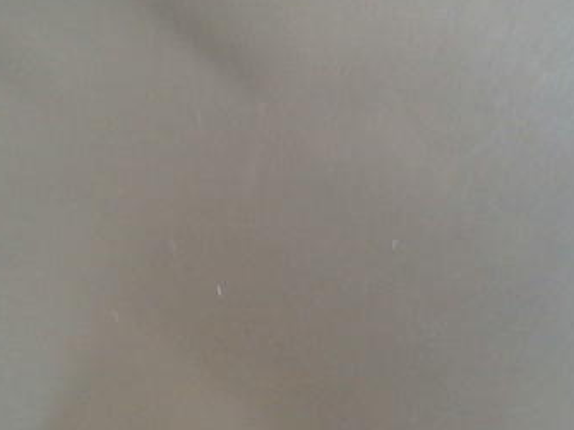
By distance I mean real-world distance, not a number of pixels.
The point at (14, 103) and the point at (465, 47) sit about 203mm from each other.
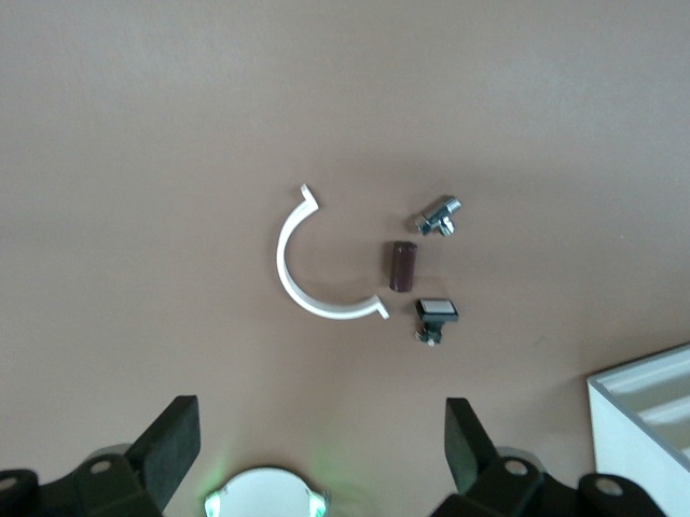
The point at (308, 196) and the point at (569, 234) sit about 353mm from each other.
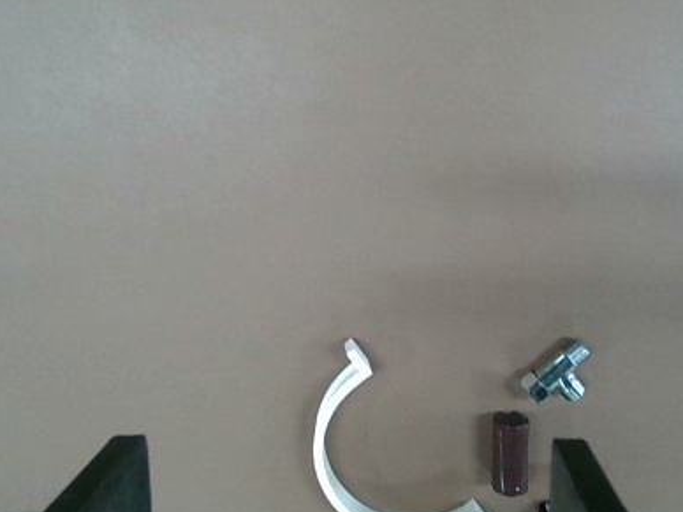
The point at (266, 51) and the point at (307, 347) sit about 233mm from each other.
